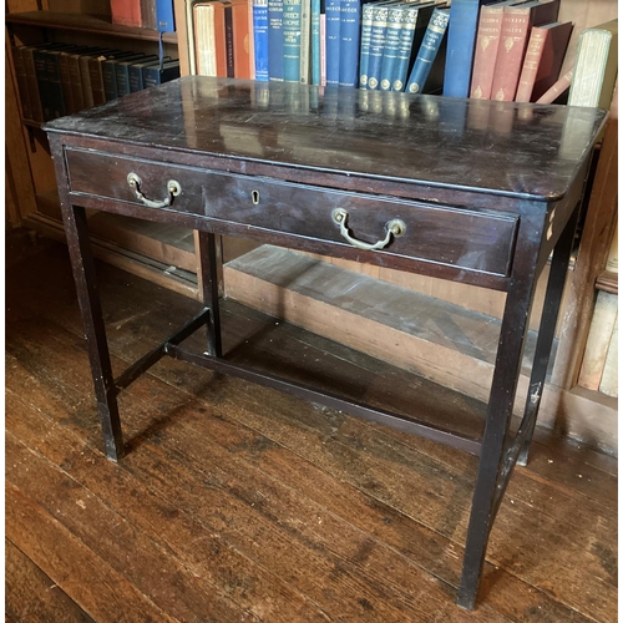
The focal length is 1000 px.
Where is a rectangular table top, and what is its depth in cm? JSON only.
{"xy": [359, 131], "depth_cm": 169.8}
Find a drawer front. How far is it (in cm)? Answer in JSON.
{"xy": [307, 209], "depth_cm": 158.9}
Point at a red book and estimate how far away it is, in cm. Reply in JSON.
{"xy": [542, 60], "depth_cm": 188.4}
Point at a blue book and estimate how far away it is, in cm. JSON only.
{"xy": [428, 50], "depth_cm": 197.1}
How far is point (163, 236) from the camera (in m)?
2.836
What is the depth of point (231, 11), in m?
2.216
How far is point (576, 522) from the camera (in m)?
1.897
